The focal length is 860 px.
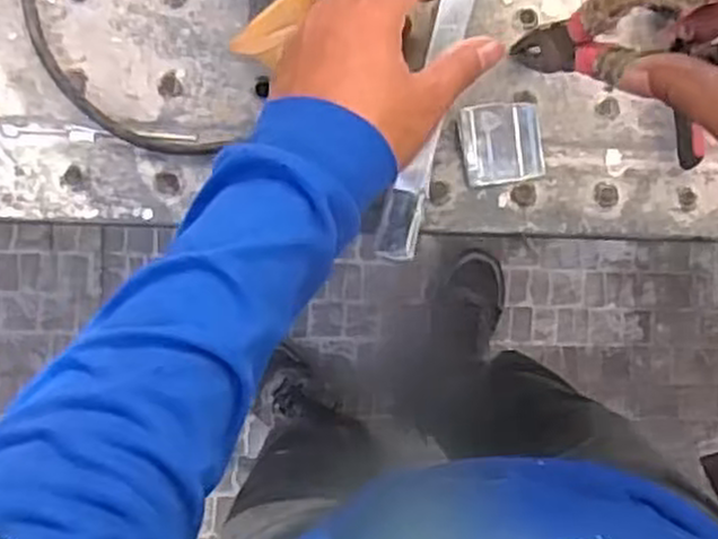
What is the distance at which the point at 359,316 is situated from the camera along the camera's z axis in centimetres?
140.4

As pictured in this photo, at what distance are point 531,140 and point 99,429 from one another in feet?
0.979

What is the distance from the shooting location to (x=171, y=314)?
1.073 feet

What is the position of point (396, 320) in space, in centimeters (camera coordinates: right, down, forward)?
(6.7, 8.1, 141.0)

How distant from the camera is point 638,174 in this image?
495 millimetres

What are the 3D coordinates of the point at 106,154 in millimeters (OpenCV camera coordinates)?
(-136, -64, 484)

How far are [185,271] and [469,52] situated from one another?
0.600ft

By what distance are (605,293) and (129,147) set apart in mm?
1124

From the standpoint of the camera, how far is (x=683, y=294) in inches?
56.66

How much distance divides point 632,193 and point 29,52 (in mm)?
348

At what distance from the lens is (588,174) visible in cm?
49.5

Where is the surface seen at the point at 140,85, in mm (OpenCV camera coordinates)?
(-119, -103, 483)

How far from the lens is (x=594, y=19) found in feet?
1.256

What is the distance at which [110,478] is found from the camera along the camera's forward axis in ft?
0.966

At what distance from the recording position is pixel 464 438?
4.830ft

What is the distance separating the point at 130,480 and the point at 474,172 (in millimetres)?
272

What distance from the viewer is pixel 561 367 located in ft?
4.827

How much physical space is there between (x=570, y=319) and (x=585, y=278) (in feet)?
0.249
